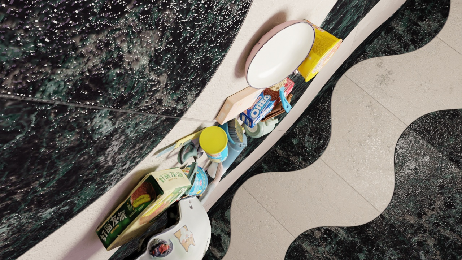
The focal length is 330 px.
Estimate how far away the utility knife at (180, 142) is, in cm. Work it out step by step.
Opposite edges: (156, 155), (200, 133)
Actual size across the line of sight: about 12.3 cm
Size in the image = sqrt((200 - 156)^2 + (155 - 133)^2) = 49 px
Distance from the camera = focal length * actual size / size in the image = 330 * 12.3 / 49 = 82.8 cm
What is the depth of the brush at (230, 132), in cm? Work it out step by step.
Opposite edges: (228, 121), (242, 142)
Actual size across the line of sight: about 7.6 cm
Size in the image = sqrt((242 - 228)^2 + (142 - 121)^2) = 25 px
Distance from the camera = focal length * actual size / size in the image = 330 * 7.6 / 25 = 100.3 cm
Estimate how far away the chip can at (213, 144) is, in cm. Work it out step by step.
Opposite edges: (213, 126), (213, 162)
Actual size across the line of sight: about 10.1 cm
Size in the image = 162 - 126 = 36 px
Distance from the camera = focal length * actual size / size in the image = 330 * 10.1 / 36 = 92.6 cm
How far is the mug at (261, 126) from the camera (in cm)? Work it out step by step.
Opposite edges: (244, 130), (278, 121)
Actual size across the line of sight: about 12.8 cm
Size in the image = sqrt((278 - 244)^2 + (130 - 121)^2) = 35 px
Distance from the camera = focal length * actual size / size in the image = 330 * 12.8 / 35 = 120.7 cm
